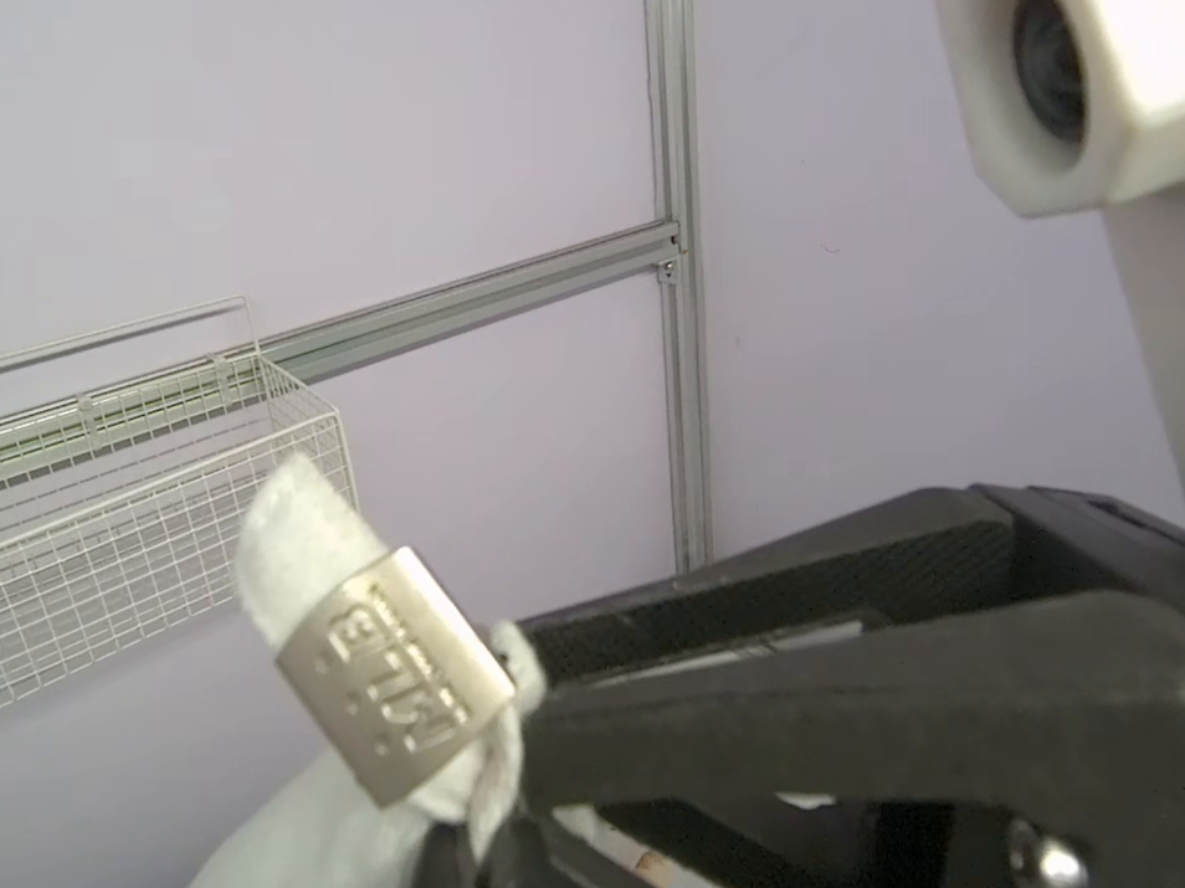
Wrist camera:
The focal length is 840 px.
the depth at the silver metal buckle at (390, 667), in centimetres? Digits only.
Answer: 9.3
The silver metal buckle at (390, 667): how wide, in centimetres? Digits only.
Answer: 1.9
